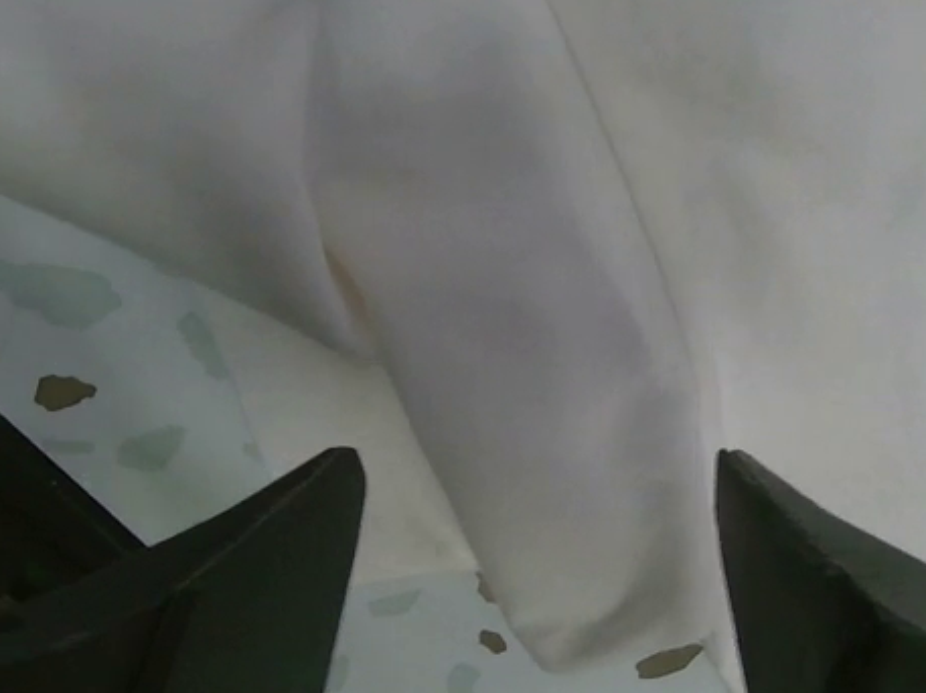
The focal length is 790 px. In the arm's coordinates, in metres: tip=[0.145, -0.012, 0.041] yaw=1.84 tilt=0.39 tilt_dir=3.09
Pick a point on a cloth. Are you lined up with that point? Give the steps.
Cloth: at (612, 138)
Spot straight below the gripper: (521, 382)
Gap right in the picture ≈ 0.020 m
Gap up in the picture ≈ 0.053 m
Picture right, in the arm's axes = (cos(yaw), sin(yaw)) = (cos(1.84), sin(1.84)) = (-0.266, 0.964)
Picture up, in the arm's axes = (-sin(yaw), cos(yaw)) = (-0.964, -0.266)
Move = gap right · picture right + gap up · picture up = 0.020 · (-0.266, 0.964) + 0.053 · (-0.964, -0.266) = (-0.056, 0.005) m
Target = tip + move = (0.145, -0.012) + (-0.056, 0.005) = (0.089, -0.007) m
Distance to move = √((-0.056)² + 0.005²) = 0.056 m
Lined up (within 0.02 m)? 0.056 ≥ 0.02, so no
